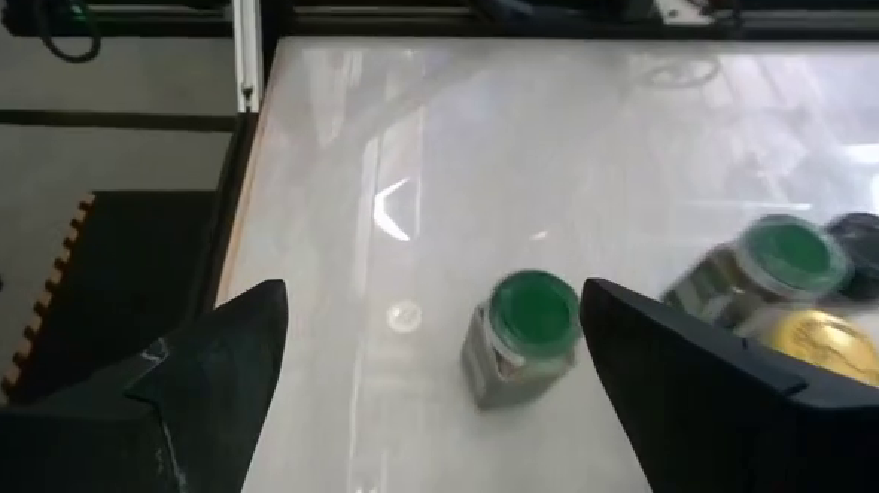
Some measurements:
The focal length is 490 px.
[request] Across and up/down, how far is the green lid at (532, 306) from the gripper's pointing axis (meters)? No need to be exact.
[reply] In the tool frame, pointing the fingers straight at the green lid at (532, 306) calls for a shift of 0.05 m to the right and 0.06 m down.
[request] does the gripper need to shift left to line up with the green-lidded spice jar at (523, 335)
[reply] No
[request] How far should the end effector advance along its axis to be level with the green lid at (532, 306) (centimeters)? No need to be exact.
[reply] Roughly 10 cm ahead of the tips.
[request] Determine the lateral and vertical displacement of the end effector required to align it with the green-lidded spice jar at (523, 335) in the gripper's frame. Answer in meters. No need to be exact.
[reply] Go 0.04 m to the right and 0.07 m down.
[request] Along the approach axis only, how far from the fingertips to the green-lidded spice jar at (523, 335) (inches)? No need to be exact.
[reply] Approximately 4 in.
